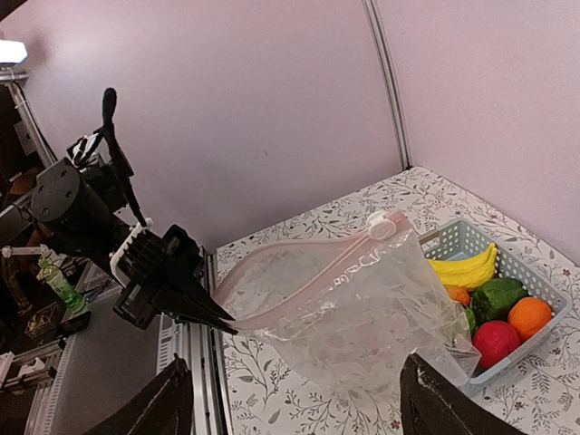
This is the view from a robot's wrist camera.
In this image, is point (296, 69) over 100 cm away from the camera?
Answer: no
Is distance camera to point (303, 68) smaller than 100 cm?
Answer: yes
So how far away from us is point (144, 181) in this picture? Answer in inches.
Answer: About 31.8 in from the camera.
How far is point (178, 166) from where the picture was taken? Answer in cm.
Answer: Somewhere near 82.1 cm.
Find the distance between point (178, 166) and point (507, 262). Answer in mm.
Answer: Somewhere around 820 mm.
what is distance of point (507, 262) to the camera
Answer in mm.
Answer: The depth is 439 mm.
